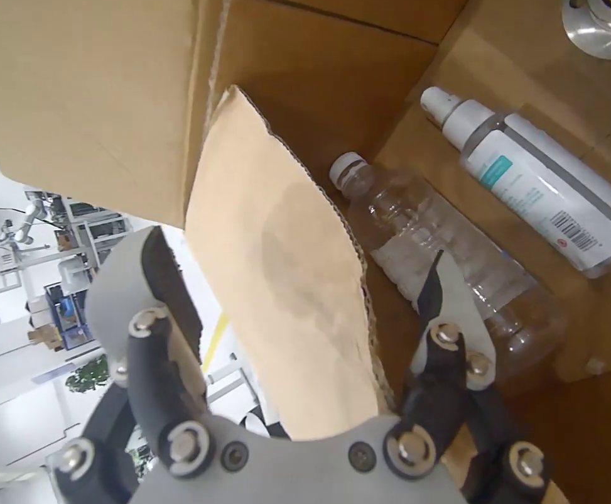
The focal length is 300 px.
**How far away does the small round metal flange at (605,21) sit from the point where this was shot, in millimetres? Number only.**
130

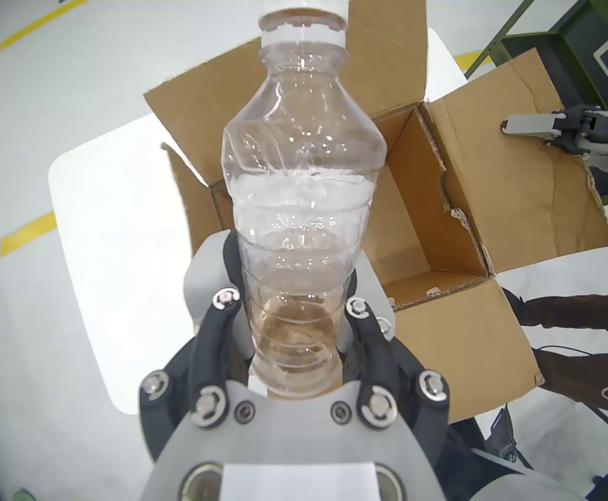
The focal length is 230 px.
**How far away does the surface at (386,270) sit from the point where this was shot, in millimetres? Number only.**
453

